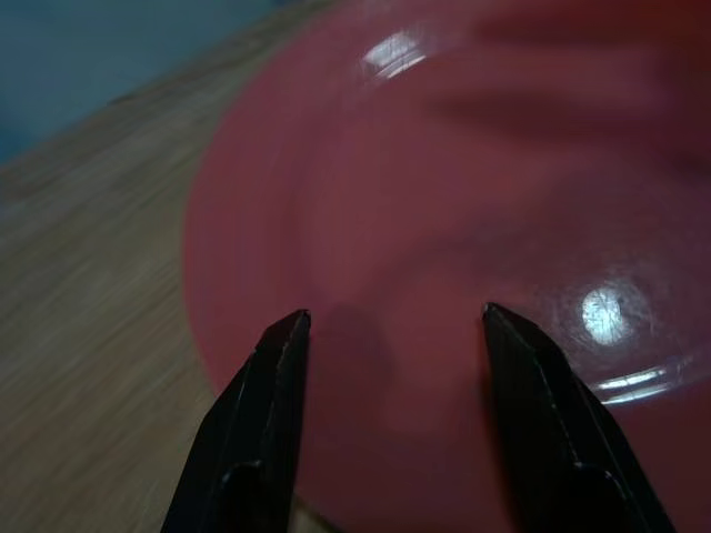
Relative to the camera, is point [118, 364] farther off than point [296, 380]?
Yes
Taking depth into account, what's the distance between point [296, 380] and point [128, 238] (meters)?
0.117 m
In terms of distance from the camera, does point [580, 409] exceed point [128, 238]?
No
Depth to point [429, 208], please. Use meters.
0.131 m
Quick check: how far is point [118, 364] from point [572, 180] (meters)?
0.141 m
